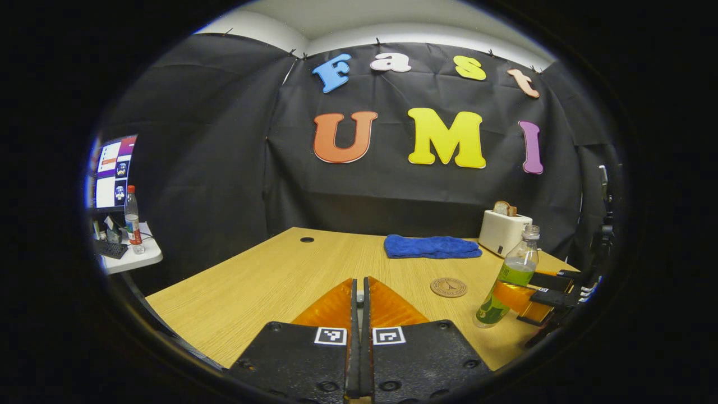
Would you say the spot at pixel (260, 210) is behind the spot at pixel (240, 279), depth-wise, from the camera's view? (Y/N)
Y
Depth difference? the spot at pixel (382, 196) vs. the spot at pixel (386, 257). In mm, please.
about 214 mm
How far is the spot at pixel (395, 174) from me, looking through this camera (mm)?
about 728 mm
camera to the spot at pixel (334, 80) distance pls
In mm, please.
about 812 mm
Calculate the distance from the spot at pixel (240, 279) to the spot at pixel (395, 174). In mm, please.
about 683 mm
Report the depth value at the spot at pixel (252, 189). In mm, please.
about 806 mm
